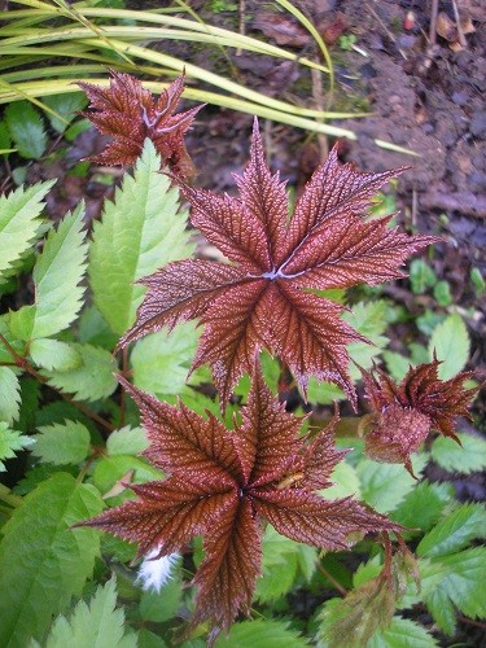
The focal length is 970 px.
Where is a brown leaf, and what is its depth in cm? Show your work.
Position in the image: (232, 495)
Edge pixels: (87, 521), (395, 526)
Size in the image = √((395 − 87)² + (526 − 521)²) = 308 px
Real size ≈ 13.2 cm
Depth = focal length × real size ÷ size in the image = 970 × 13.2 ÷ 308 = 41.6 cm
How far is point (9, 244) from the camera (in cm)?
52.7
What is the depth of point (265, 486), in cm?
42.2
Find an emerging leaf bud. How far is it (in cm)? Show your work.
Position in the image: (140, 122)
Edge pixels: (78, 84), (193, 167)
Size in the image = √((193 − 78)² + (167 − 84)²) = 142 px
Real size ≈ 7.1 cm
Depth = focal length × real size ÷ size in the image = 970 × 7.1 ÷ 142 = 48.5 cm
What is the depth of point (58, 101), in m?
0.677
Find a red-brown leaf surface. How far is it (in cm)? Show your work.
Position in the image: (279, 271)
Edge pixels: (121, 344), (401, 170)
Size in the image = √((401 − 121)² + (344 − 170)²) = 330 px
Real size ≈ 14.9 cm
Depth = focal length × real size ÷ size in the image = 970 × 14.9 ÷ 330 = 43.8 cm
